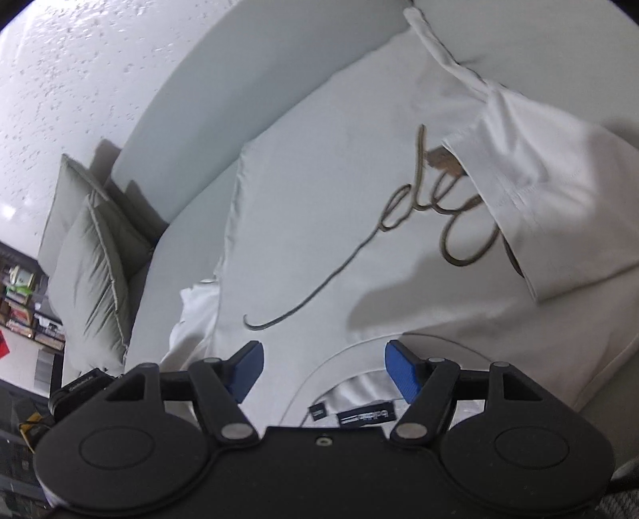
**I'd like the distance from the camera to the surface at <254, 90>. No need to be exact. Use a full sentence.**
The surface at <254, 90> is at a depth of 0.47 m.

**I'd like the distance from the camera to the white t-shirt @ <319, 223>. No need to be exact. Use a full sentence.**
The white t-shirt @ <319, 223> is at a depth of 0.29 m.

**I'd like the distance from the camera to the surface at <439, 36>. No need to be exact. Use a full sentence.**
The surface at <439, 36> is at a depth of 0.27 m.

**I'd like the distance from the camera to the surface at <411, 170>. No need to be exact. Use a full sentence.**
The surface at <411, 170> is at a depth of 0.24 m.

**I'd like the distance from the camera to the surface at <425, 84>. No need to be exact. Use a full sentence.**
The surface at <425, 84> is at a depth of 0.27 m.

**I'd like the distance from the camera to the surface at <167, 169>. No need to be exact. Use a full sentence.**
The surface at <167, 169> is at a depth of 0.62 m.

